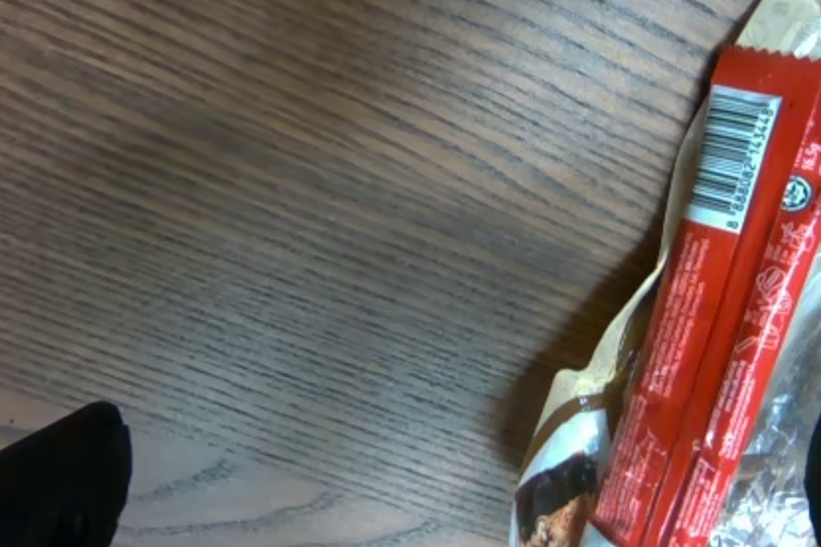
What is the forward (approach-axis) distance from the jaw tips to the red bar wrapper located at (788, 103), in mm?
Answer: 69 mm ahead.
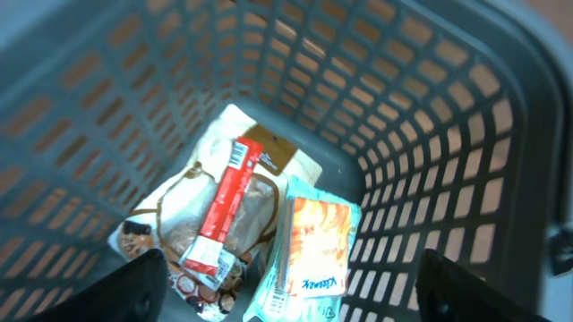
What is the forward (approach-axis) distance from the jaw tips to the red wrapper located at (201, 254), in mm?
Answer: 155 mm ahead.
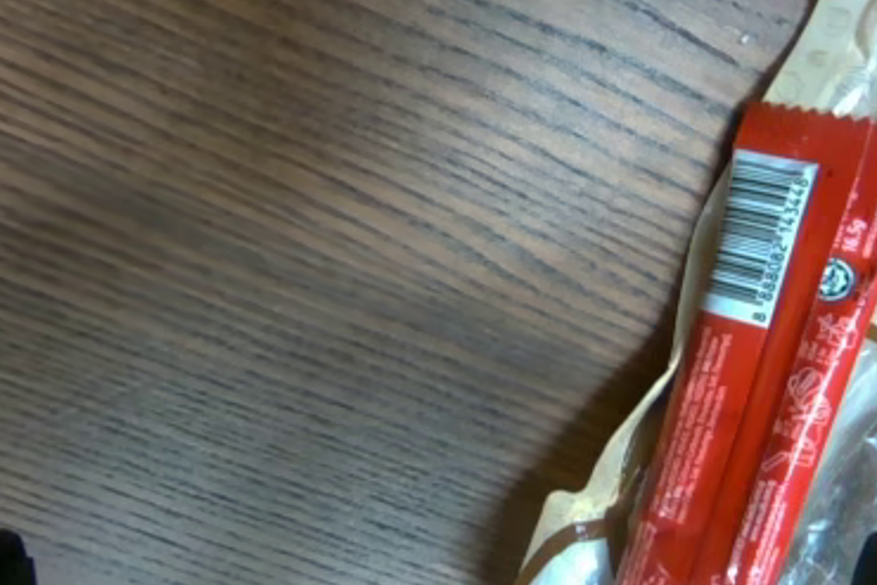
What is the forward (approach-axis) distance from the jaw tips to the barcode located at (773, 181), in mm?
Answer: 73 mm ahead.
